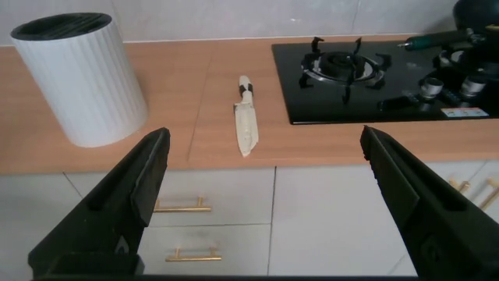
far object the holder vs the knife:
the knife
length of the holder:
0.229m
the holder distance from the knife:
0.273m
